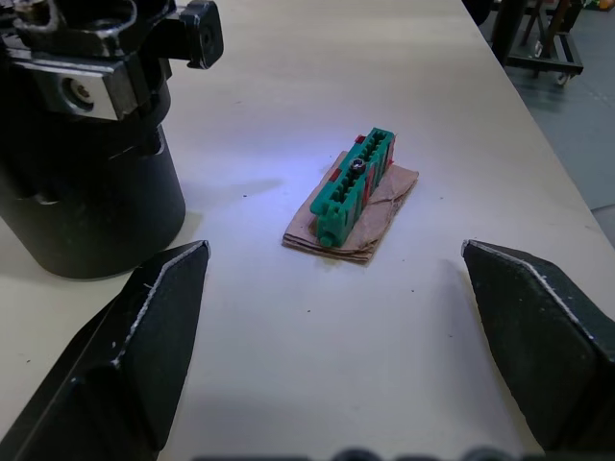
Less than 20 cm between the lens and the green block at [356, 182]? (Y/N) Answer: Y
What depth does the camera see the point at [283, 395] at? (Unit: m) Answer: 0.082 m
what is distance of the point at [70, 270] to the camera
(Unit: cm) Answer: 10.2 cm
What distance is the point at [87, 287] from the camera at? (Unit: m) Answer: 0.104 m
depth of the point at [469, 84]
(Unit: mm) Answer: 180 mm
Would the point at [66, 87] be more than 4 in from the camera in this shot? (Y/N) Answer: N
